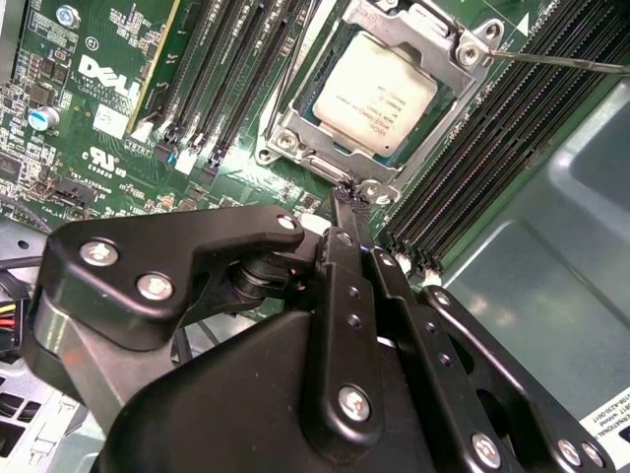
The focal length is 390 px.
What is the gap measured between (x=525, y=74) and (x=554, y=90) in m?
0.016

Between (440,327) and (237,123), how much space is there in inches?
4.87

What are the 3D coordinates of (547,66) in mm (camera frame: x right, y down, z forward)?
(99, -71, 163)

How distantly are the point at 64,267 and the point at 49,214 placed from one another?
0.527 ft

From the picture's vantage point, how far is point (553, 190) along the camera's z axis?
0.587 ft

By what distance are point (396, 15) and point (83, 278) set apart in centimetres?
13.8

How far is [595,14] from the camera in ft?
0.506

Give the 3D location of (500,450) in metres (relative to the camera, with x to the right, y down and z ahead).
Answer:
(0.033, 0.038, 0.068)

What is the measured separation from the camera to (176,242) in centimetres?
8.3

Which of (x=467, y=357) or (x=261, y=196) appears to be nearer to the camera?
(x=467, y=357)

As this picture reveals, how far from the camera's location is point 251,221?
0.106m

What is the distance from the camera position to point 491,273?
192 millimetres

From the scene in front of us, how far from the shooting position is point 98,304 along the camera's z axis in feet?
0.213

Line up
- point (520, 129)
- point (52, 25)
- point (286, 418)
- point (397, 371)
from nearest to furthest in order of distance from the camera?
point (286, 418) → point (397, 371) → point (52, 25) → point (520, 129)

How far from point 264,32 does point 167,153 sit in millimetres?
63

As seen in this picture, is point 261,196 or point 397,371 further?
point 261,196

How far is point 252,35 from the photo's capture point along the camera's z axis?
155 mm

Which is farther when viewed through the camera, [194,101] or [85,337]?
[194,101]

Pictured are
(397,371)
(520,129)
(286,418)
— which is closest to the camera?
(286,418)

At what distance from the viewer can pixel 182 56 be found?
0.511 ft

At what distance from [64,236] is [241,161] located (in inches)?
4.74

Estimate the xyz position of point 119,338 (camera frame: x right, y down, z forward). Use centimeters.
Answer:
(-3.3, 1.8, 6.7)

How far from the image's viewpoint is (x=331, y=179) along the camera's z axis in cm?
18.5
